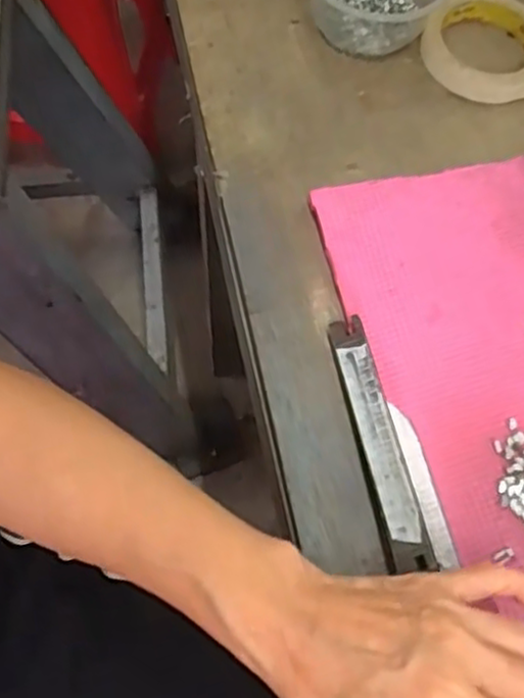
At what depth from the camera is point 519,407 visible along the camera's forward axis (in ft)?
1.361

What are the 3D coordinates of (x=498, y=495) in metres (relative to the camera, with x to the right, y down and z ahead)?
(0.130, 0.078, 0.400)

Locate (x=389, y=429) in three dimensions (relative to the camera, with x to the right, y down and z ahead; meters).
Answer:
(0.071, 0.043, 0.400)

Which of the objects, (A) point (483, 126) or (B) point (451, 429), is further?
(A) point (483, 126)

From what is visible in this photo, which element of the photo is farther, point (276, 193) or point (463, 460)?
point (276, 193)

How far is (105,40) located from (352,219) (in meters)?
0.738

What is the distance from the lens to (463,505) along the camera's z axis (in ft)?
1.308

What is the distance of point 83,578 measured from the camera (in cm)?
53.9

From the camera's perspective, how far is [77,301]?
0.718 m

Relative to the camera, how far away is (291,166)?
48.0 centimetres

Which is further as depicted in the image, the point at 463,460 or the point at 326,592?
the point at 463,460

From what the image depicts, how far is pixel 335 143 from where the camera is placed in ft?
1.597

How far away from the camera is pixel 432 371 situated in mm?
423

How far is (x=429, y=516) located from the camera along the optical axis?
395 mm

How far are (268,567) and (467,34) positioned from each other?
0.430 metres

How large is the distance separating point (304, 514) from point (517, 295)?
7.34 inches

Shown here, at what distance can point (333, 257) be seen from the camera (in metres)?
0.446

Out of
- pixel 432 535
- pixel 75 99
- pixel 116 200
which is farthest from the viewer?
pixel 116 200

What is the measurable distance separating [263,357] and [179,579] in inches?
5.48

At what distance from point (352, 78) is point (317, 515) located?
312mm

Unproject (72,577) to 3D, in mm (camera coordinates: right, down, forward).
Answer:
(-133, 157, 538)

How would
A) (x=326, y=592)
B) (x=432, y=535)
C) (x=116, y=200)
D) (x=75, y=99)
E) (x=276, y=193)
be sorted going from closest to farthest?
(x=326, y=592), (x=432, y=535), (x=276, y=193), (x=75, y=99), (x=116, y=200)

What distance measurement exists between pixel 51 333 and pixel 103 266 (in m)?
0.459
